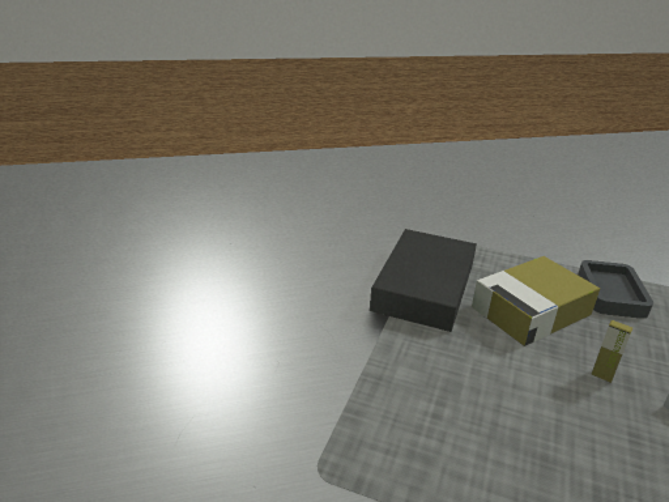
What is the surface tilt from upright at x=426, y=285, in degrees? 90
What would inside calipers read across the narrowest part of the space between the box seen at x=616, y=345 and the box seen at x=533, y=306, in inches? 2
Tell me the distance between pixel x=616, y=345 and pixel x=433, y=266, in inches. 7
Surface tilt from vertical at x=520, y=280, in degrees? 90
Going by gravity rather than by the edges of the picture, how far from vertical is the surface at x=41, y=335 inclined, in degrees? 90
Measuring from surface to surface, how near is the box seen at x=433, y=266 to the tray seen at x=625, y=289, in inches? 4
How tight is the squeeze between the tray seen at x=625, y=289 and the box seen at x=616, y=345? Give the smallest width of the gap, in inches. 3
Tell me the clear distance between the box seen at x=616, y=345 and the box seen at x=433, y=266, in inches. 5
